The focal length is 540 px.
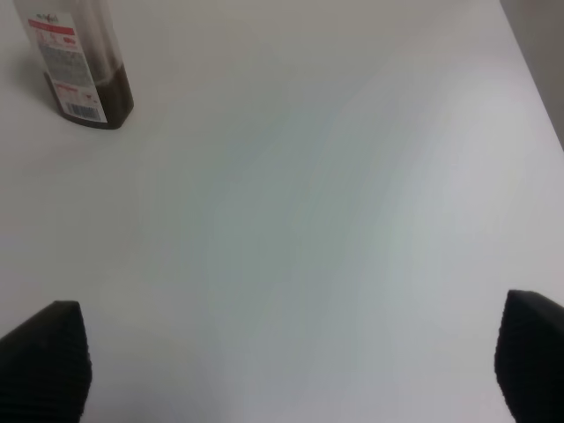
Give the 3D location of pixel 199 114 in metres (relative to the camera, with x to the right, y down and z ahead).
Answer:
(-0.071, -0.083, 0.453)

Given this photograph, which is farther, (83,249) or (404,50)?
(404,50)

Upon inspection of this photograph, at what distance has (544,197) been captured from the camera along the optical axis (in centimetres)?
42.5

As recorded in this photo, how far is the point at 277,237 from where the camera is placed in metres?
0.380

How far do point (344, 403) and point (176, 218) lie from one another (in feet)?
0.558

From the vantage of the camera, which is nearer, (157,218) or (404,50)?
(157,218)

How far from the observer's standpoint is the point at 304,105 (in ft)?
1.546

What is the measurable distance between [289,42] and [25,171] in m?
0.271

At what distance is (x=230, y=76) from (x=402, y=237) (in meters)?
0.219

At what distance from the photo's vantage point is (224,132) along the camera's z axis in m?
0.442

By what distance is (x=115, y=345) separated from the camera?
321 millimetres

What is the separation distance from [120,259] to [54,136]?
0.132 metres

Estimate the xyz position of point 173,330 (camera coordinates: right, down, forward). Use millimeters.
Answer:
(-68, 72, 330)

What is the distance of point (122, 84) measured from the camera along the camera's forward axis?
42.0 centimetres

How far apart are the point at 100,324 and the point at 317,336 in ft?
0.436

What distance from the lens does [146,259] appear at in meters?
0.360

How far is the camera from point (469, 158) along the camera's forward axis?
446 mm

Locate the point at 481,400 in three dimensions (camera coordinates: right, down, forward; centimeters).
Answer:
(11.6, 11.1, 31.8)

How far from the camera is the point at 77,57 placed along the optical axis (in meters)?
0.379

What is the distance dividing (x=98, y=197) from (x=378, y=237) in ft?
0.670

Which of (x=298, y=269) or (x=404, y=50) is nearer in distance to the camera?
(x=298, y=269)
